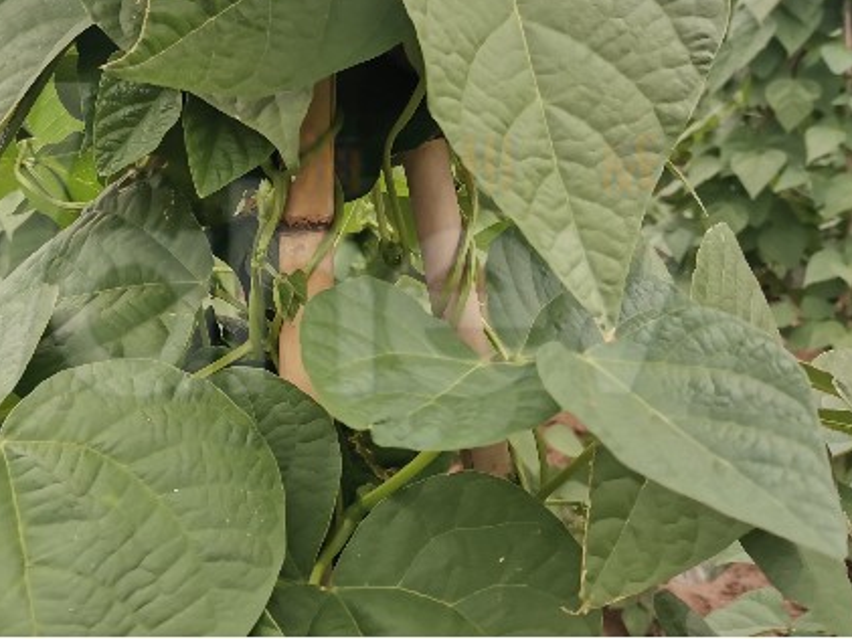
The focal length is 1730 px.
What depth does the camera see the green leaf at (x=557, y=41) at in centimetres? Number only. 54.8
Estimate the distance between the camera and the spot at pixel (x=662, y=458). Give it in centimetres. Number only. 51.5
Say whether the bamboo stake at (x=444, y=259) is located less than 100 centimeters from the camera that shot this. yes
